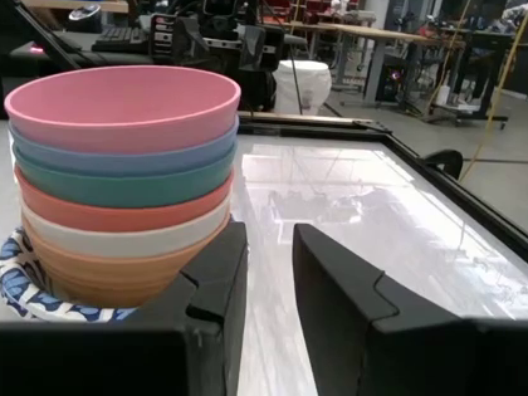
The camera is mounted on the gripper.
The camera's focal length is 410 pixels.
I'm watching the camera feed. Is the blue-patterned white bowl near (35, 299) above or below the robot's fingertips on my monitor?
The blue-patterned white bowl near (35, 299) appears below the robot's fingertips in the picture.
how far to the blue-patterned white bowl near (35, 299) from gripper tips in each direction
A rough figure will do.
To land the fingertips on the blue-patterned white bowl near (35, 299), translate the gripper 129 mm to the left, 103 mm down and 106 mm forward.
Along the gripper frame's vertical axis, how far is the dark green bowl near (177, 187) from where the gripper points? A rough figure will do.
The TCP, moving up or down in the end effector's frame to center on the dark green bowl near (177, 187), needs to go 36 mm down.
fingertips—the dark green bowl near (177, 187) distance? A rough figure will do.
The gap from the gripper tips to the dark green bowl near (177, 187) is around 134 mm.
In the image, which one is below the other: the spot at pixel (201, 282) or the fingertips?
In the image, the spot at pixel (201, 282) is below the fingertips.
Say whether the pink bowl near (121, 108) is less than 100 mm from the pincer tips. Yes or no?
no
